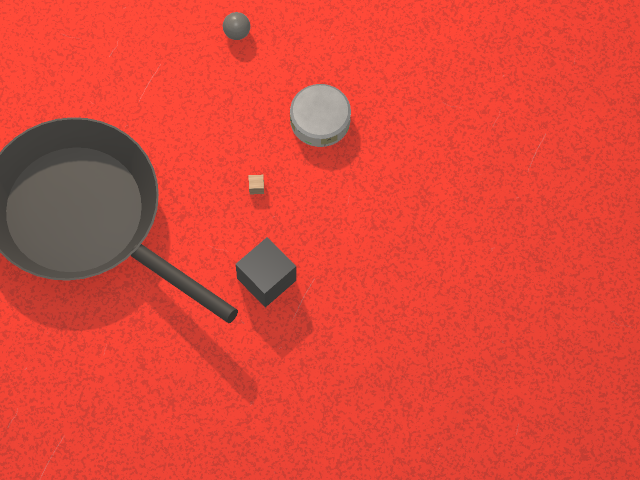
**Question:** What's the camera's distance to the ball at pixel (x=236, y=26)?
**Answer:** 232 cm

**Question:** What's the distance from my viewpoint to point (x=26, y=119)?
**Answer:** 230 cm

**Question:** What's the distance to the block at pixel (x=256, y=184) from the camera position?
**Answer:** 224 cm

